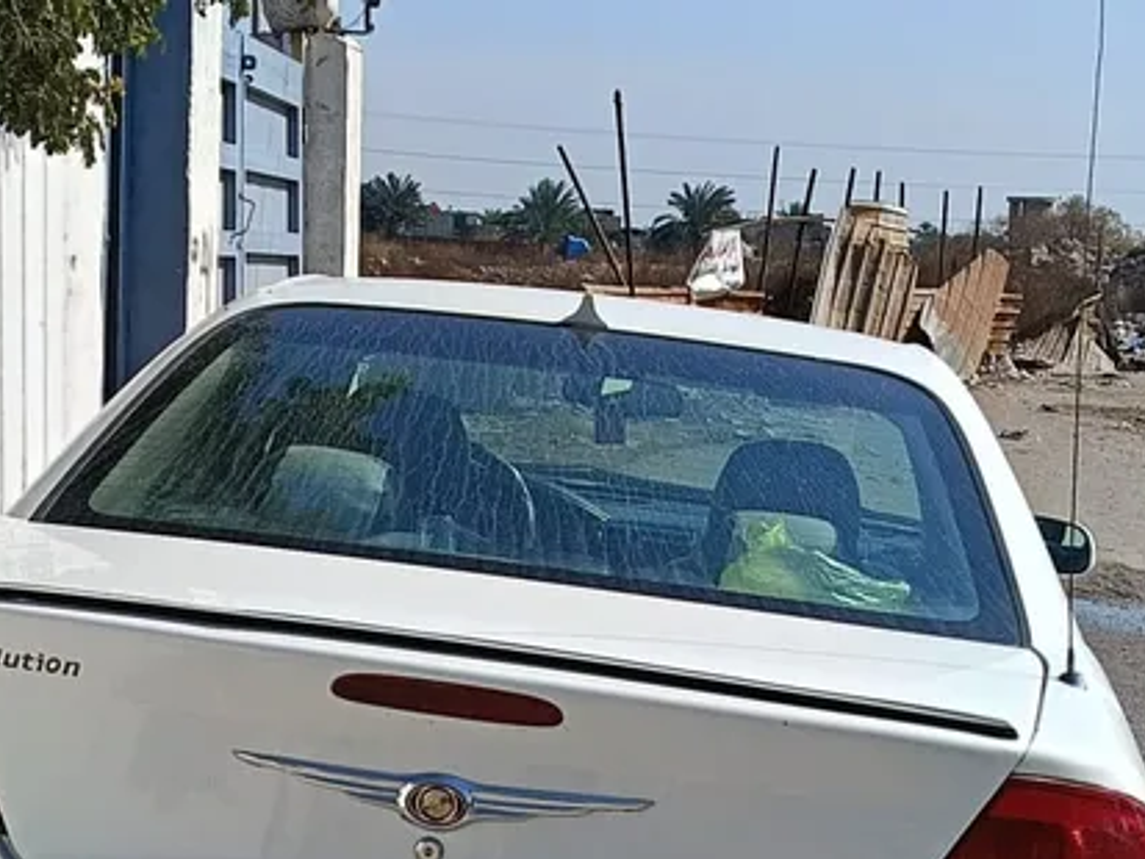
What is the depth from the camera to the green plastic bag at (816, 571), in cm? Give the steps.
Opposite edges: (723, 566), (910, 593)
True size across the view ≈ 27.5 cm
Size in the image = √((910 - 723)² + (593 - 566)²) = 189 px
Focal length ≈ 2040 px
Depth = focal length · true size / size in the image = 2040 · 27.5 / 189 = 296.8 cm
